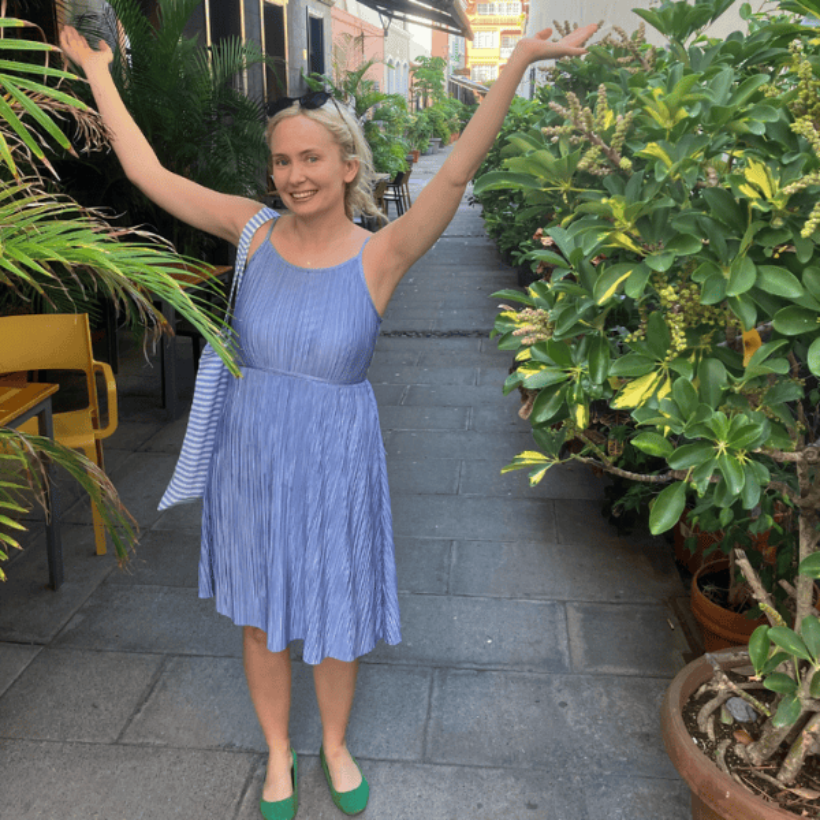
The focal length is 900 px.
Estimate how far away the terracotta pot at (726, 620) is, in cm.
282.9
